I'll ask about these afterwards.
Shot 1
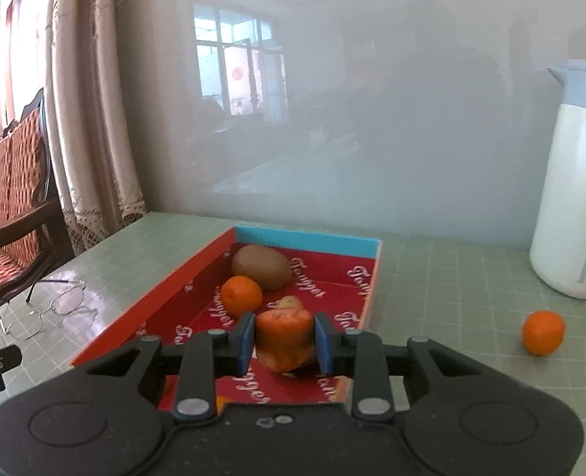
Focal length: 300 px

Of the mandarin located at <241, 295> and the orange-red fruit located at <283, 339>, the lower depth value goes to the orange-red fruit.
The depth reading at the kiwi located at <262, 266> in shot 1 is 300 mm.
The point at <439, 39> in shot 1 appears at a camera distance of 309 mm.
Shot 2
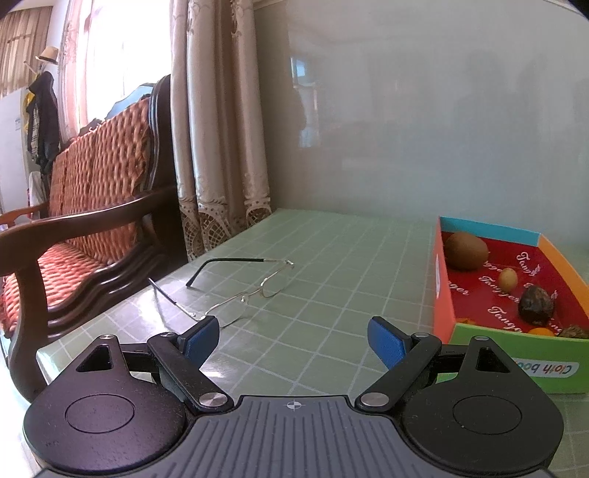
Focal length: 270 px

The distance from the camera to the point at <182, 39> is 424 mm.
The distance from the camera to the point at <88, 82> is 1089 mm.
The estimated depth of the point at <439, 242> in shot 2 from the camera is 255 mm.
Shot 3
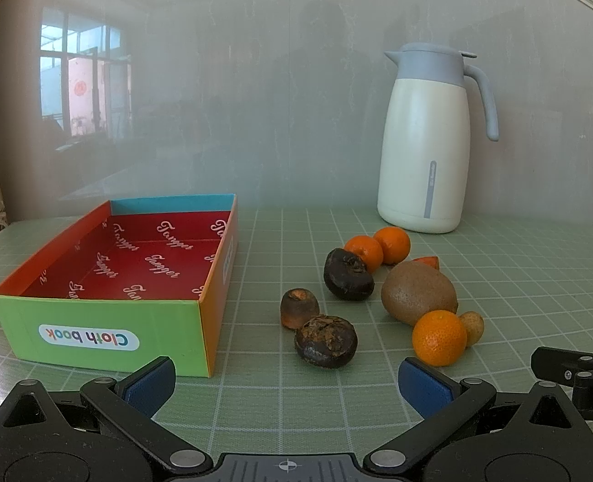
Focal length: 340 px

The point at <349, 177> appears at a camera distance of 553 mm.
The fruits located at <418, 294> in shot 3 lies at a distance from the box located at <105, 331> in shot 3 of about 213 mm.
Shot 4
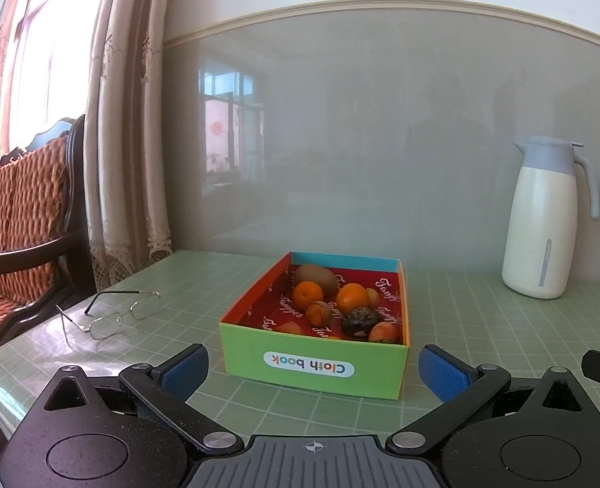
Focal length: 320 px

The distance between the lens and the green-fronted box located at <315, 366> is 256 mm.
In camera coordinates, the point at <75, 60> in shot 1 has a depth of 446 mm.
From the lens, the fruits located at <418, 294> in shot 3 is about 238 mm away.
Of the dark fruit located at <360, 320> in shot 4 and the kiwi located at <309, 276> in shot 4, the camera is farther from the kiwi.
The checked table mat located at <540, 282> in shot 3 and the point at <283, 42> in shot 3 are 490 mm apart.
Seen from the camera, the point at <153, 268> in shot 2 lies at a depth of 648 mm.
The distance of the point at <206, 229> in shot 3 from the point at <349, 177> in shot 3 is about 261 mm.
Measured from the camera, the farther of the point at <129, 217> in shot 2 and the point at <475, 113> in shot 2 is the point at <129, 217> in shot 2.
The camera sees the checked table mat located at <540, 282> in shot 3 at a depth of 329 mm.
